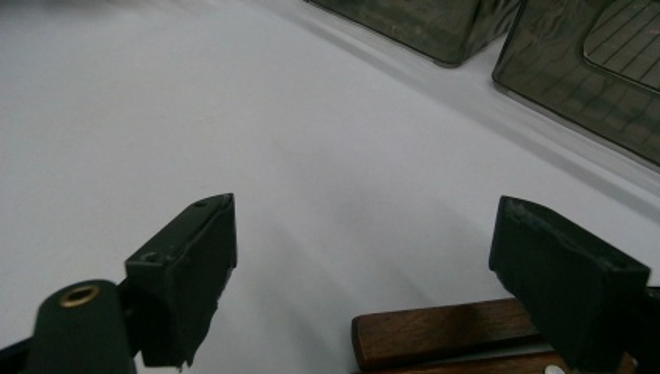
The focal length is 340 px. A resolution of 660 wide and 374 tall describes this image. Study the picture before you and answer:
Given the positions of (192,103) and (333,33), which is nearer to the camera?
(192,103)

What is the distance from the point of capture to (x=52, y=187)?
16.0cm

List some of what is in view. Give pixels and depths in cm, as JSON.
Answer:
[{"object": "wooden handle", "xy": [444, 334], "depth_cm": 10.5}]

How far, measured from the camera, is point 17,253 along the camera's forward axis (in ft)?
0.456

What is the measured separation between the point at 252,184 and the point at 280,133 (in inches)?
1.40

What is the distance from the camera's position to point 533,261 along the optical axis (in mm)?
78

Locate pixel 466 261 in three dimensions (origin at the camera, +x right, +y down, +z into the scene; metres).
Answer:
(0.053, 0.029, 0.130)

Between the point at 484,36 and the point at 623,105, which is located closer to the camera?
the point at 623,105

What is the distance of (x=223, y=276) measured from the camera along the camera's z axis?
0.083 metres

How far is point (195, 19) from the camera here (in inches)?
10.19

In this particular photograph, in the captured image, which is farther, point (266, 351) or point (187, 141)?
point (187, 141)

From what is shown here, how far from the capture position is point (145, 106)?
0.195 meters

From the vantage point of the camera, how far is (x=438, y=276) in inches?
5.00

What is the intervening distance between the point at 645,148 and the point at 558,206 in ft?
0.176

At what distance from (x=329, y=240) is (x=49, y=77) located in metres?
0.219

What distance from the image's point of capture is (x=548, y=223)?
0.074 metres

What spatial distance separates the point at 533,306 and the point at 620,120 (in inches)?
5.10

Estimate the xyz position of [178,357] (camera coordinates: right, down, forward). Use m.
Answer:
(-0.029, 0.032, 0.063)
